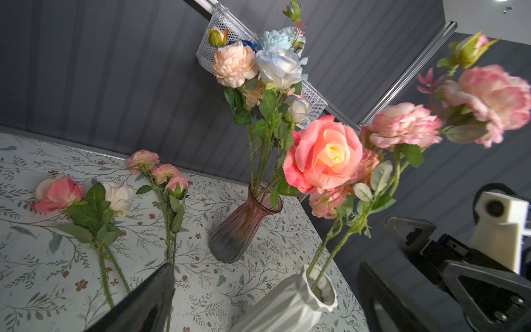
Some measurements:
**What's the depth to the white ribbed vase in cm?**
29.5 cm

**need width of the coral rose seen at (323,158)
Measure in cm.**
8.5 cm

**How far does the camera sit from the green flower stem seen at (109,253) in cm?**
35.9 cm

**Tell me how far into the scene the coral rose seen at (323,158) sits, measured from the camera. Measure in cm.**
18.7 cm

